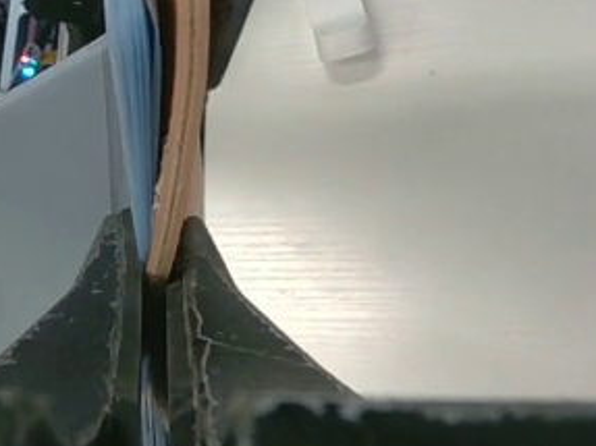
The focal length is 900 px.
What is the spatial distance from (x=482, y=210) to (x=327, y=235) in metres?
0.08

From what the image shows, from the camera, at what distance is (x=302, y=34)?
1.619 ft

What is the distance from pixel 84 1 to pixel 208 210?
0.425 ft

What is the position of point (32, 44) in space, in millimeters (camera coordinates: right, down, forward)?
(-160, -107, 518)

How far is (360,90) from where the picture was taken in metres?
0.48

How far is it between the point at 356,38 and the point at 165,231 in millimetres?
360

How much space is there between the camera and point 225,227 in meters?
0.47

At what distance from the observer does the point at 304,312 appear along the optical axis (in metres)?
0.45

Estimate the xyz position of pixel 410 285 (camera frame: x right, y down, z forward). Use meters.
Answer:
(0.052, 0.029, 0.448)

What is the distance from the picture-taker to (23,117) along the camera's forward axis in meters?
0.20

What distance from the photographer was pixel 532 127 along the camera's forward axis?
0.46 m

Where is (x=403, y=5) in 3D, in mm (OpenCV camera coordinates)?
(56, -118, 487)

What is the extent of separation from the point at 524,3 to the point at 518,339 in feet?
0.56

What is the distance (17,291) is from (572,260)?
0.32 m

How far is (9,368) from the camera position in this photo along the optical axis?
0.275 ft

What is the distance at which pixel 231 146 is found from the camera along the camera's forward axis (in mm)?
484

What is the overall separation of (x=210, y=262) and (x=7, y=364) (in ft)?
0.13

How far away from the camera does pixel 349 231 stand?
460 mm
